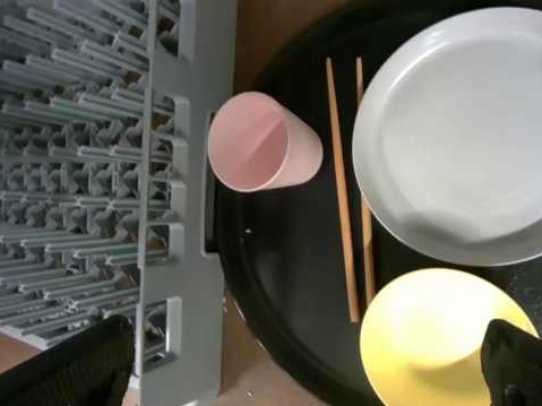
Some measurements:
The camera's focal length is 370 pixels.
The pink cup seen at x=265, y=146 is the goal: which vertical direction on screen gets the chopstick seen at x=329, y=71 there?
down
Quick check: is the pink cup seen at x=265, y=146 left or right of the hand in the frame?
left
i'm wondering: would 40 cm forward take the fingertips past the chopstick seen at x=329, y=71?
yes
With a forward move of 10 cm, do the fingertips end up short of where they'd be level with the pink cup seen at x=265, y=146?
yes
